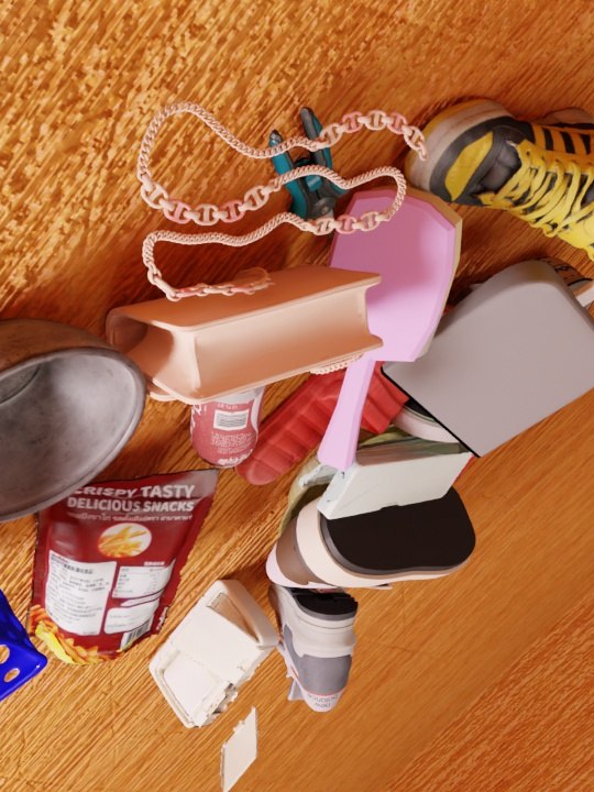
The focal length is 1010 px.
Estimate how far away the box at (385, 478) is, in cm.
97.6
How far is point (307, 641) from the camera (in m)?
1.040
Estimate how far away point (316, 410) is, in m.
0.881
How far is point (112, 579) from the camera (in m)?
0.792
